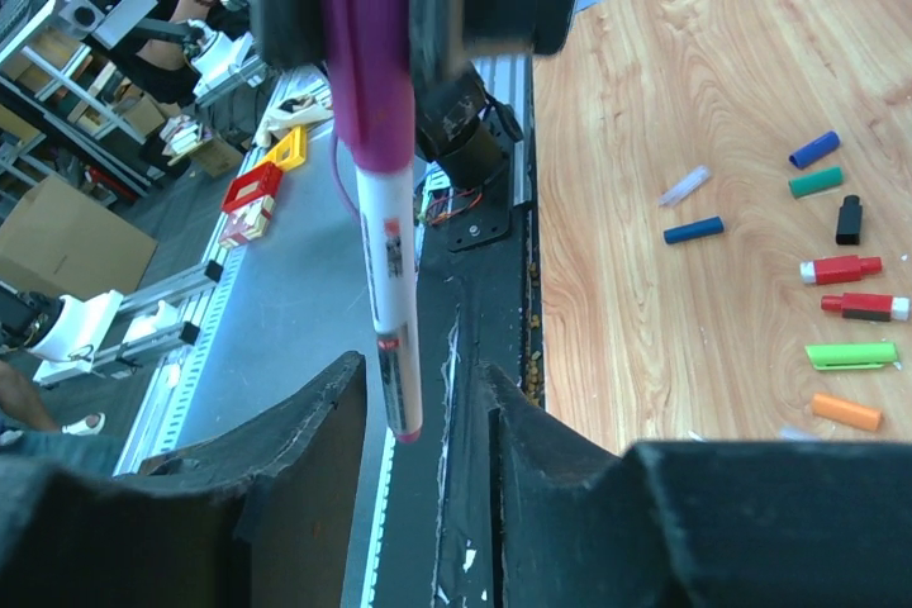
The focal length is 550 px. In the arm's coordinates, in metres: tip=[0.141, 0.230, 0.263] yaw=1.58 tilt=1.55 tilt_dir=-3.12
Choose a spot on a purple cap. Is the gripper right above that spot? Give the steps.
Purple cap: at (367, 43)
Where the gripper would land: (647, 557)
Gap right in the picture ≈ 0.044 m (measured parallel to the ground, though from here the point appears left of the landing spot)
Gap up in the picture ≈ -0.005 m (measured parallel to the ground, though from here the point appears above the landing spot)
Picture right, in the arm's axes = (cos(yaw), sin(yaw)) = (cos(1.58), sin(1.58)) = (-0.009, 1.000)
Picture up, in the arm's axes = (-sin(yaw), cos(yaw)) = (-1.000, -0.009)
Move = gap right × picture right + gap up × picture up = 0.044 × (-0.009, 1.000) + (-0.005) × (-1.000, -0.009) = (0.005, 0.044) m
Target = tip + move = (0.141, 0.230) + (0.005, 0.044) = (0.146, 0.274) m
Length of the move = √(0.005² + 0.044²) = 0.044 m
Lined up (within 0.02 m)? 0.044 ≥ 0.02, so no
